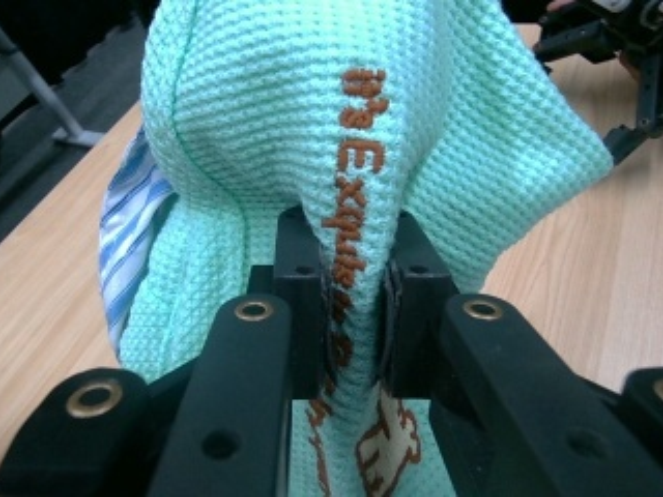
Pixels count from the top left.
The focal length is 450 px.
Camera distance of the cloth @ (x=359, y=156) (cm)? Roughly 8.8 cm
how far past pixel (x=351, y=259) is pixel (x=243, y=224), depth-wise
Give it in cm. Roughly 2.2 cm
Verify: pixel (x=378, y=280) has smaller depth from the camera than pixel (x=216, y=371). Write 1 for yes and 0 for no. 0
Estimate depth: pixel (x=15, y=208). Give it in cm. Roughly 153.4 cm
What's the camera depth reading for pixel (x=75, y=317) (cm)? Roughly 34.9 cm
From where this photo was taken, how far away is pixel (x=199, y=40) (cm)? Roughly 9.2 cm
